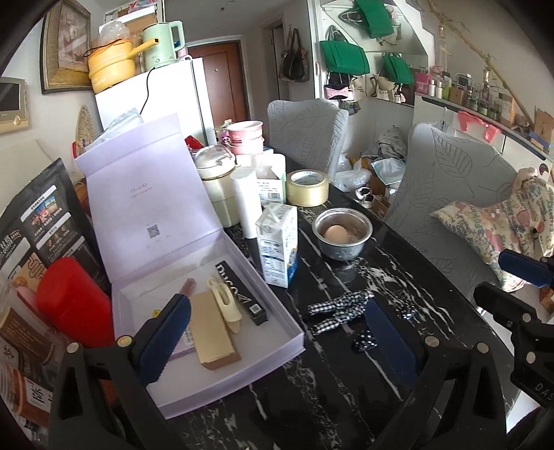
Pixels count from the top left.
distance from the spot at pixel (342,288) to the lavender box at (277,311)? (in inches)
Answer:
Somewhere around 4.5 inches.
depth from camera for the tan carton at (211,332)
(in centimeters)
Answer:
That's 22.9 centimeters.
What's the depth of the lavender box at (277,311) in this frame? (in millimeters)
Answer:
Roughly 258 millimeters.
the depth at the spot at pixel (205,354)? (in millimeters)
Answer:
Its depth is about 207 millimeters.
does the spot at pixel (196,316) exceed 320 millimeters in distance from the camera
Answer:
no
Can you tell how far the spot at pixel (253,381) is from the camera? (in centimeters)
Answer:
It's roughly 21.4 centimeters from the lens.
